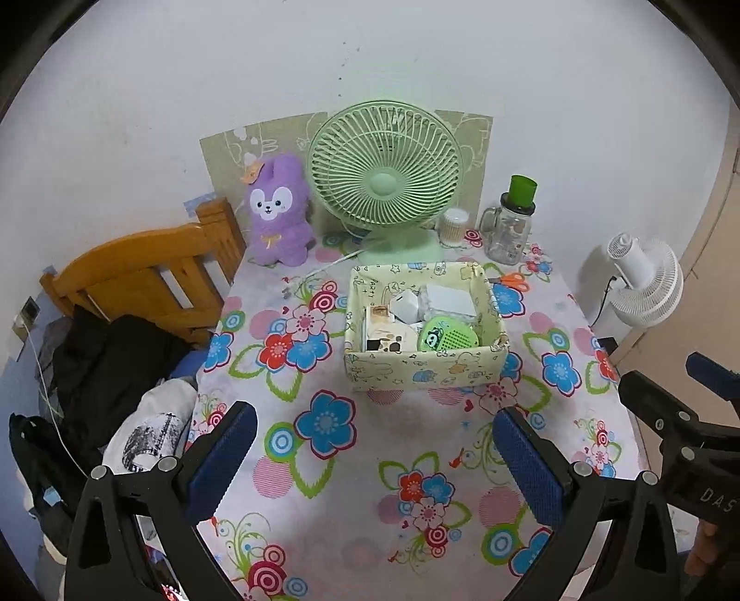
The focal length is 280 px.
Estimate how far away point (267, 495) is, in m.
0.296
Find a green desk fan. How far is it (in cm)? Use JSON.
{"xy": [384, 161], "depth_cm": 31.4}
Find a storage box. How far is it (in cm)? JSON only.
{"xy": [376, 370], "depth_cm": 33.4}
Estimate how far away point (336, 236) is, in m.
0.629
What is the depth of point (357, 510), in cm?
28.7
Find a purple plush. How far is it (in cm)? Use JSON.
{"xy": [276, 197], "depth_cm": 47.8}
